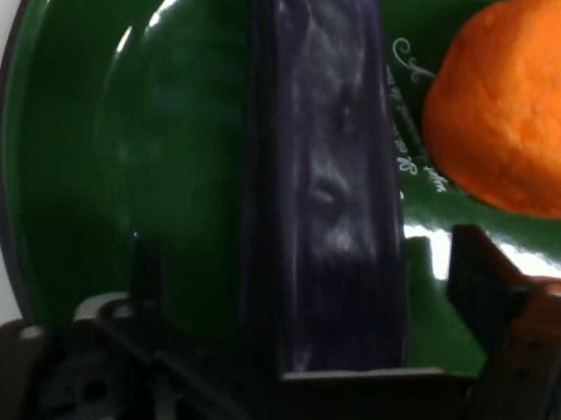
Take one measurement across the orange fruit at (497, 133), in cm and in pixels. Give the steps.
True size ≈ 5.6 cm
Edge pixels: (497, 3), (497, 207)
Apparent size = 207 - 3 = 204 px
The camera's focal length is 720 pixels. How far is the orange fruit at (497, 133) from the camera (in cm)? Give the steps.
Depth = focal length · true size / apparent size = 720 · 5.6 / 204 = 19.8 cm
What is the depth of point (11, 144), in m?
0.199
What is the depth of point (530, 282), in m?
0.150
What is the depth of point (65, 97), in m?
0.209
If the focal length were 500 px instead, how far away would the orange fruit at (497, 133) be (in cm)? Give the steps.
Depth = focal length · true size / apparent size = 500 · 5.6 / 204 = 13.7 cm
